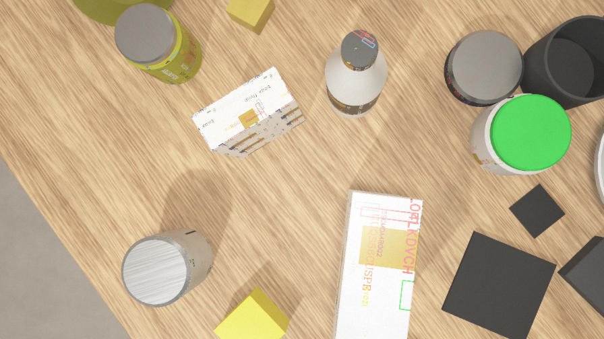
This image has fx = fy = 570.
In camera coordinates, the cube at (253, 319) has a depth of 0.624 meters.
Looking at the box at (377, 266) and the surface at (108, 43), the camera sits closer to the box at (377, 266).
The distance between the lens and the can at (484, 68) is 0.636 meters.
